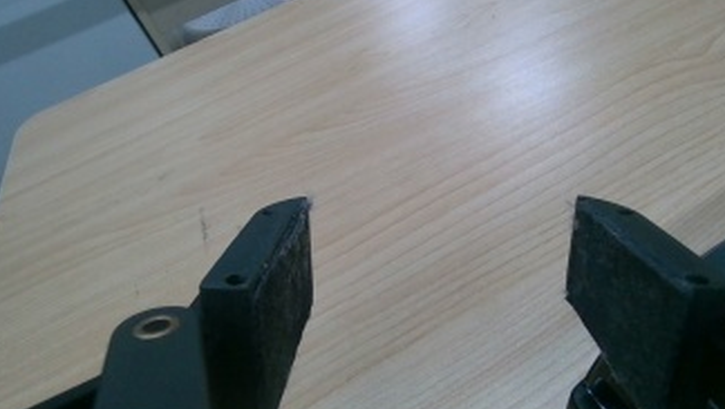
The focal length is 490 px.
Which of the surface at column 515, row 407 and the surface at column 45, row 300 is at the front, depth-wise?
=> The surface at column 515, row 407.
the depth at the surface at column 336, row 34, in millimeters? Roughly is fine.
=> 423 millimeters.
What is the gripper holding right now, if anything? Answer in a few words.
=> Nothing, it's empty.
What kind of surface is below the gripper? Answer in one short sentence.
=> It is a light wood-grain tabletop.
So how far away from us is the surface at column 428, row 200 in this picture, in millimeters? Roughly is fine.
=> 256 millimeters.
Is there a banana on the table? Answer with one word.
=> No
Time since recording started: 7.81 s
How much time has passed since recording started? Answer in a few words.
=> 7.81 seconds
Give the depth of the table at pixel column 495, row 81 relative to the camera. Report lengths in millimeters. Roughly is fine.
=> 311 millimeters.
